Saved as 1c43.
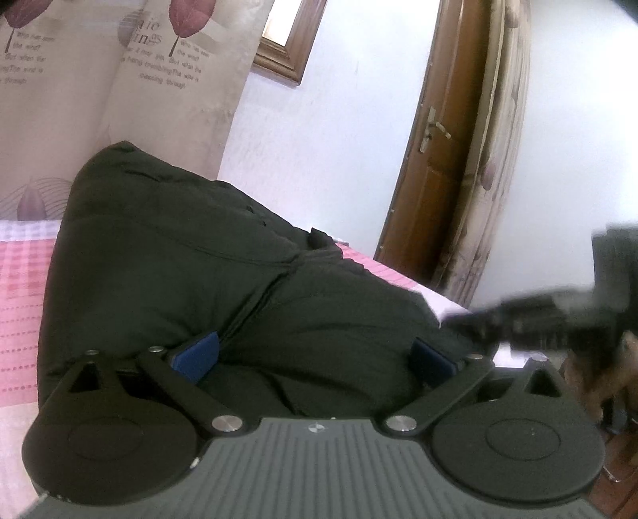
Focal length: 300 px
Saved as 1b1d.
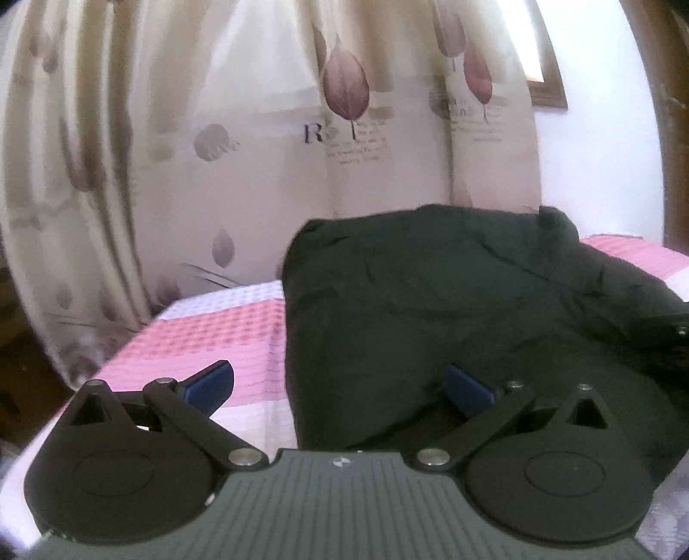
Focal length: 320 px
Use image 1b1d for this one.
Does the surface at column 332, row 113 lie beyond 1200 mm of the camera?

No.

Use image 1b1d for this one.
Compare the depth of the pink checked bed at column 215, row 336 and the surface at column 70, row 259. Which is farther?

The surface at column 70, row 259.

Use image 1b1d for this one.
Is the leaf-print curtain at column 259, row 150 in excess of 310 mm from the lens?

Yes.

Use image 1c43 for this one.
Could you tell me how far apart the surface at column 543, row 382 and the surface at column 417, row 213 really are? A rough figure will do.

956 mm.

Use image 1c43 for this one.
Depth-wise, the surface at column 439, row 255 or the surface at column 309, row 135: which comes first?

The surface at column 309, row 135.

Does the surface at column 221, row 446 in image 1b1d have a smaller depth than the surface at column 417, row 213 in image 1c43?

Yes.

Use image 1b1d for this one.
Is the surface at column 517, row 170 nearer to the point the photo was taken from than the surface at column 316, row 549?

No.

